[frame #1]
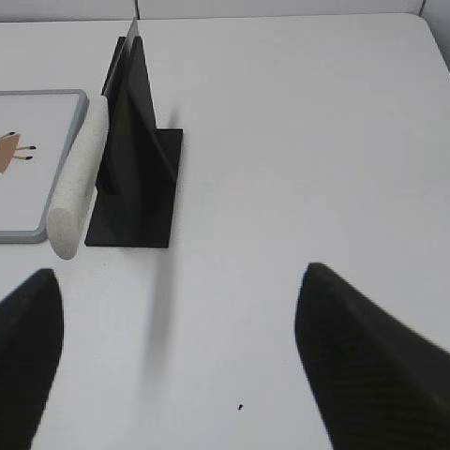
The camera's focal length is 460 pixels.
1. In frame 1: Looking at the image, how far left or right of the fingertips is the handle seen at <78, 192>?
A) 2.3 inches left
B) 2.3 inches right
A
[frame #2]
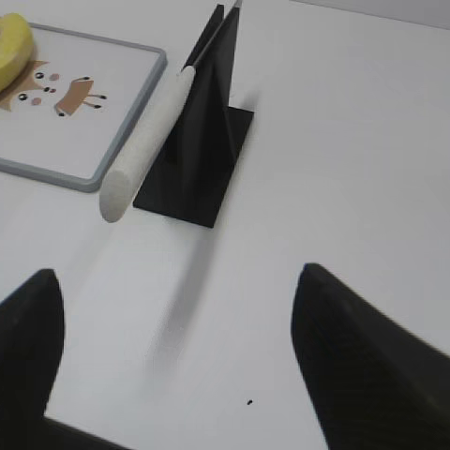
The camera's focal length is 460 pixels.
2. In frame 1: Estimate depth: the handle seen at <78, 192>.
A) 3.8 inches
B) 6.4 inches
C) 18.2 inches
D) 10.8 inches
D
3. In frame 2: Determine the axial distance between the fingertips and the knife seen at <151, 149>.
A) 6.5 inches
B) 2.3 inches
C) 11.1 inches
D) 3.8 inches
A
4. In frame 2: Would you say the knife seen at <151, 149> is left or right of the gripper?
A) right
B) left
B
